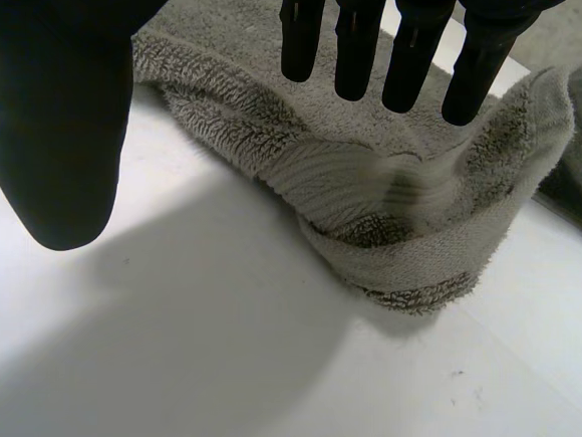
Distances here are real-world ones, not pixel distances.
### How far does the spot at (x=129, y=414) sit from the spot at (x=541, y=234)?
10.3 inches.

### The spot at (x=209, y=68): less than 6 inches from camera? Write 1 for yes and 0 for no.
0

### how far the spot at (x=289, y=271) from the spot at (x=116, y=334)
2.7 inches.

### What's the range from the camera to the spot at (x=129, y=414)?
4.6 inches.

